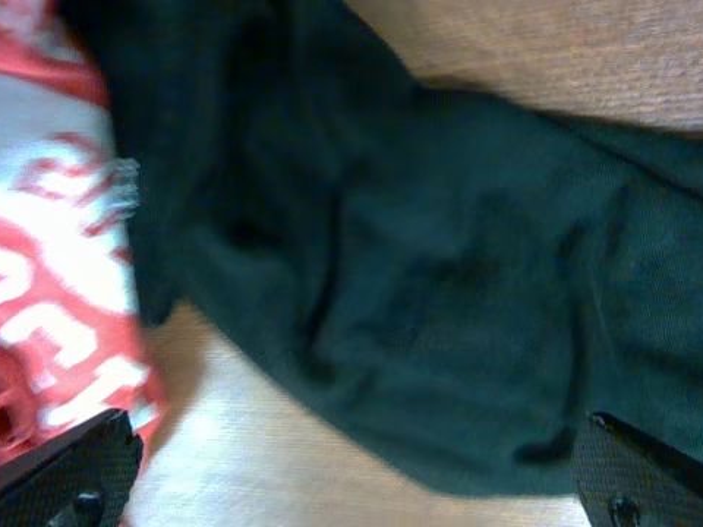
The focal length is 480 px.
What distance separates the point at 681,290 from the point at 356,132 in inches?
4.94

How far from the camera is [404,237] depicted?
178 millimetres

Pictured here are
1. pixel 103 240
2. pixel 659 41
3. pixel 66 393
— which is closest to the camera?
pixel 659 41

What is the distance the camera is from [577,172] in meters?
0.163

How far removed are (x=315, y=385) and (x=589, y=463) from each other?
0.390 feet

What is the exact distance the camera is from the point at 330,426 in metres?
0.207

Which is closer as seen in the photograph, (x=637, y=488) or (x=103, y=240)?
(x=637, y=488)

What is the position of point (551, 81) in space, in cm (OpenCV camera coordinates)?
(6.9, -6.3, 16.3)

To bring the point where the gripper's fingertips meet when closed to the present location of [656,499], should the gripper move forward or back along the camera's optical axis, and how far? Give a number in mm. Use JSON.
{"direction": "back", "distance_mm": 24}

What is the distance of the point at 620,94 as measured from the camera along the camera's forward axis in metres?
0.159

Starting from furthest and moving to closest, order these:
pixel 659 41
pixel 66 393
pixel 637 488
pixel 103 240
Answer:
pixel 66 393 > pixel 103 240 > pixel 659 41 > pixel 637 488

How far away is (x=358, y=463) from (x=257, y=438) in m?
0.050

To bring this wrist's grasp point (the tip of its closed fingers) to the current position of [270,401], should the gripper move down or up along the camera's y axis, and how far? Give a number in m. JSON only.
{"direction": "down", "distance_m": 0.030}

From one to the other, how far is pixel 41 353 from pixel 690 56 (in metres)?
0.264

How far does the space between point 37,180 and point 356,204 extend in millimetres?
114

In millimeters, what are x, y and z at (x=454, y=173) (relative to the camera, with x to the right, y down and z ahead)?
(37, -32, 171)

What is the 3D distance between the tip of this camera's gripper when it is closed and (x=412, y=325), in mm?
91

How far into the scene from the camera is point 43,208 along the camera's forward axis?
171 millimetres

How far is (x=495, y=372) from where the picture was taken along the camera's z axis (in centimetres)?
17.9

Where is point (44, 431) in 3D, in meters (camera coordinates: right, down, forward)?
(-0.135, 0.074, 0.209)

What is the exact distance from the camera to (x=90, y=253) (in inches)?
7.10

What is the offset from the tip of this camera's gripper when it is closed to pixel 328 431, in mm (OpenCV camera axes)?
(-11, 43, 124)

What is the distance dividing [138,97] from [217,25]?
0.041m

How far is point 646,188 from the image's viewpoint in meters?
0.159

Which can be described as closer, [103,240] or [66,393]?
[103,240]

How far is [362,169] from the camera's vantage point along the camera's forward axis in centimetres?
17.6
